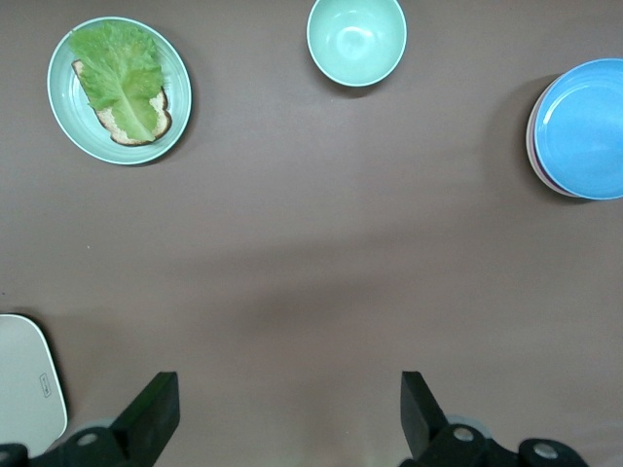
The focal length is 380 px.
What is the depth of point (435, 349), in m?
0.65
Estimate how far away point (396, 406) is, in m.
0.66
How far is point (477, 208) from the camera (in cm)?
60.5
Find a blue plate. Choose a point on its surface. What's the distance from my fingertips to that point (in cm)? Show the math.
Where the fingertips would meet: pixel (290, 380), depth ≈ 16.4 cm
Blue plate: pixel (578, 126), depth ≈ 58.0 cm
Forward = object depth - fingertip depth = 58.0 - 16.4 = 41.6 cm
Right of the fingertips ≈ 42.0 cm
Down from the fingertips ≈ -23.4 cm
Distance = √(forward² + right² + down²) = √(41.6² + 42.0² + (-23.4)²) = 63.6 cm
